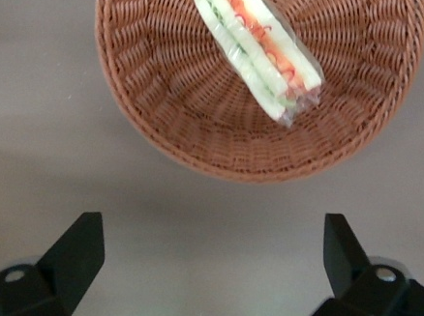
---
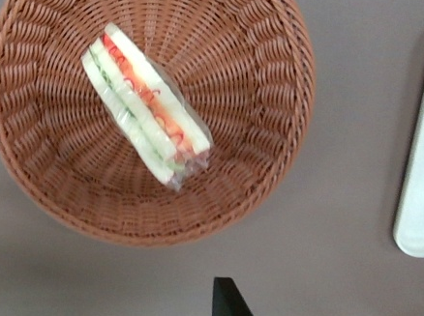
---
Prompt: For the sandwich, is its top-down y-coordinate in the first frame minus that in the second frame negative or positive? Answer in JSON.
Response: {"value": "negative"}

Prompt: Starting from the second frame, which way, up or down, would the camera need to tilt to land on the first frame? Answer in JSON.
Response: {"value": "down"}

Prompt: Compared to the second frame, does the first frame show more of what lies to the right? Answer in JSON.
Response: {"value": "no"}

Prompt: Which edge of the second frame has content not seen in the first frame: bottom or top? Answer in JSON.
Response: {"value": "top"}

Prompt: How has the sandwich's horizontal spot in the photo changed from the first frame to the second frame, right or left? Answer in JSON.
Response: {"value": "left"}

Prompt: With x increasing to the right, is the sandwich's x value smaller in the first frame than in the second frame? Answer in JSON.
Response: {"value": "no"}

